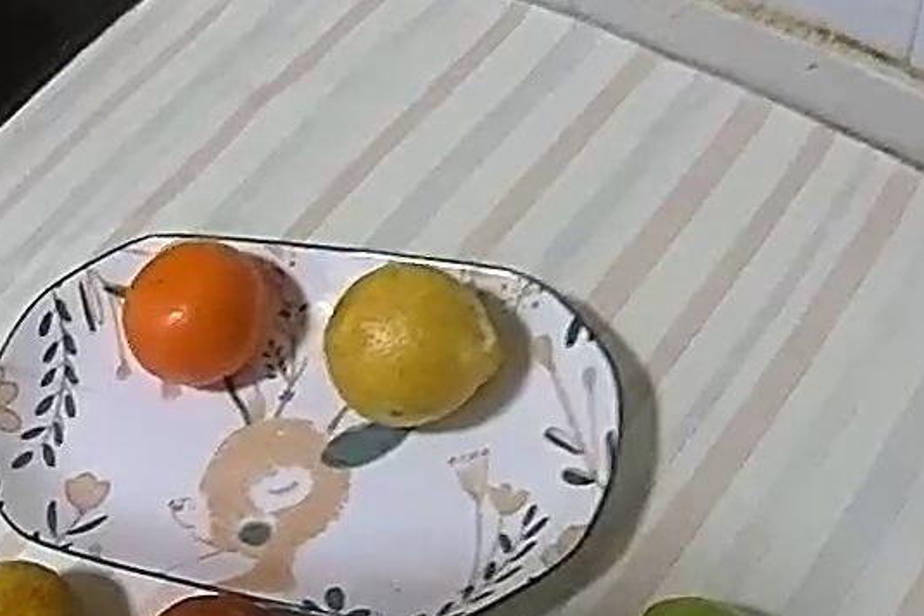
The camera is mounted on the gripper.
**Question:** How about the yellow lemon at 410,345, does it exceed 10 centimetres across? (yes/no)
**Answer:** no

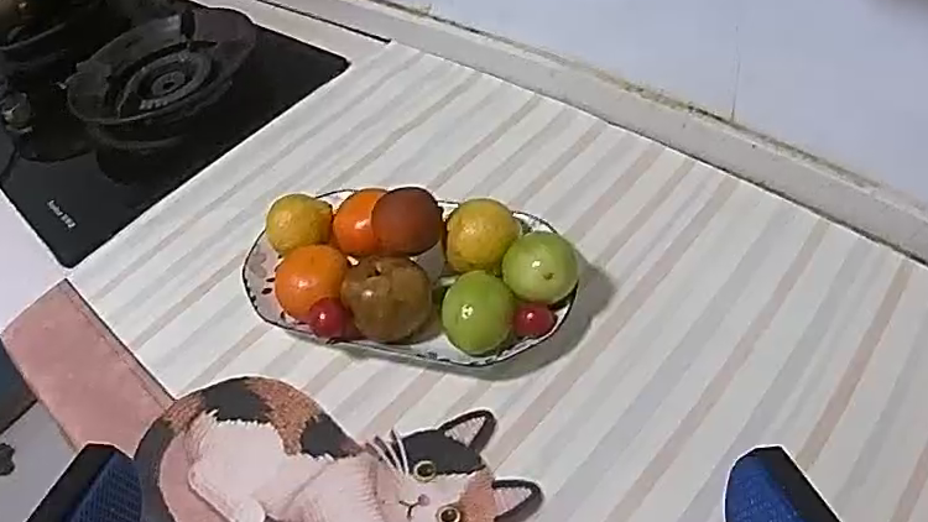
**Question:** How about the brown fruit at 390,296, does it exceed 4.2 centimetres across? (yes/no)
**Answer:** yes

